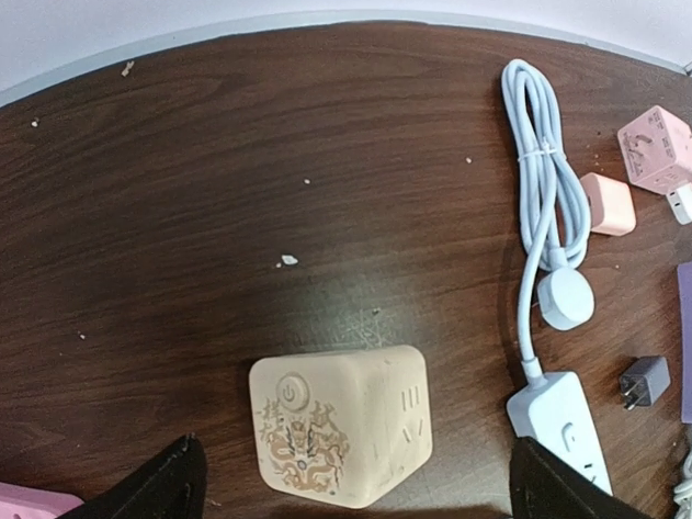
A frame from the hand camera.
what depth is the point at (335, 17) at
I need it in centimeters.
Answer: About 25.3cm.
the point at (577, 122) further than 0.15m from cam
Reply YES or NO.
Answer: YES.
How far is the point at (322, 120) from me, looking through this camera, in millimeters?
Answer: About 223mm.
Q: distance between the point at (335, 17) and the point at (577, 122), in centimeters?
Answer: About 23.0cm.
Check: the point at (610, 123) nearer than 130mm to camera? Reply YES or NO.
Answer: NO.
